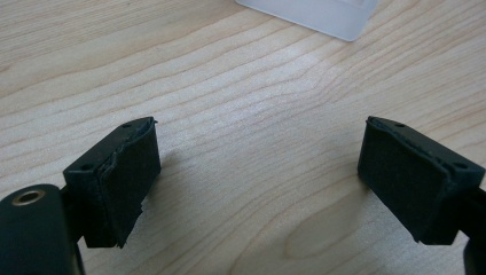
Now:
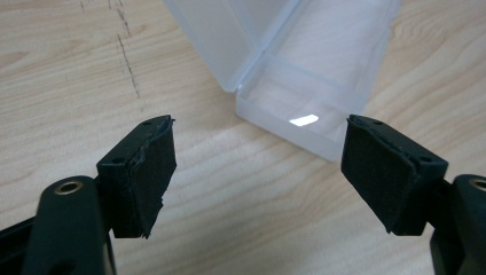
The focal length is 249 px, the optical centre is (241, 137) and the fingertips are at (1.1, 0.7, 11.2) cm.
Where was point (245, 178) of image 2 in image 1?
[249, 61]
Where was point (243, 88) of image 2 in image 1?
out of view
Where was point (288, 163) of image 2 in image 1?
[298, 46]
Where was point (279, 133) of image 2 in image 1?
[287, 17]
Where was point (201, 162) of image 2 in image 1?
[197, 49]
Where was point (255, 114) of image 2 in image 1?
[258, 1]
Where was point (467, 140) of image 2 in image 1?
out of view
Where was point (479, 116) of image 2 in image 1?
out of view
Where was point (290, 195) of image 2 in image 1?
[302, 76]
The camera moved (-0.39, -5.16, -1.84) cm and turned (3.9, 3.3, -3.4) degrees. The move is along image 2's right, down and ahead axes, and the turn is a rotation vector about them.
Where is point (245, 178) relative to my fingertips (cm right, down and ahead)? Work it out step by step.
Same point in image 1: (249, 61)
Lens distortion: small
Corrected for the turn = (249, 61) rotated by (-3.9, -3.3, 3.4) degrees = (239, 79)
Parallax in y = 79 - 178 = -99 px
Pixels from centre = 79 - 137 = -58 px
Depth = (focal length × move down - pixels from centre × move ahead) / parallax = (249 × (-5.16) - (-58) × (-1.84)) / (-99) = (-1284.84 - 106.72) / (-99) = -1391.56 / (-99) = 14.1 cm
Right of the camera = (x - centre x) × depth / focal length = (245 - 241) × 14.1 / 249 = 0.2 cm
Down from the camera = (y - centre y) × depth / focal length = (178 - 137) × 14.1 / 249 = 2.3 cm
Offset = (right, down, depth) - fingertips = (0.2, 2.3, 14.1) - (1.1, 0.7, 11.2) = (-0.9, 1.6, 2.9) cm
Between the fingers? no
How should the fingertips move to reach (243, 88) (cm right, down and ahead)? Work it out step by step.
Same point in image 1: out of view, so can't triangulate
Estimated depth ≈ 16.2 cm
Right of the camera = (x - centre x) × depth / focal length = (243 - 241) × 16.2 / 249 = 0.1 cm
Down from the camera = (y - centre y) × depth / focal length = (88 - 137) × 16.2 / 249 = -3.2 cm
Offset = (right, down, depth) - fingertips = (0.1, -3.2, 16.2) - (1.1, 0.7, 11.2) = (-1.0, -3.9, 5.0) cm
Between the fingers? no
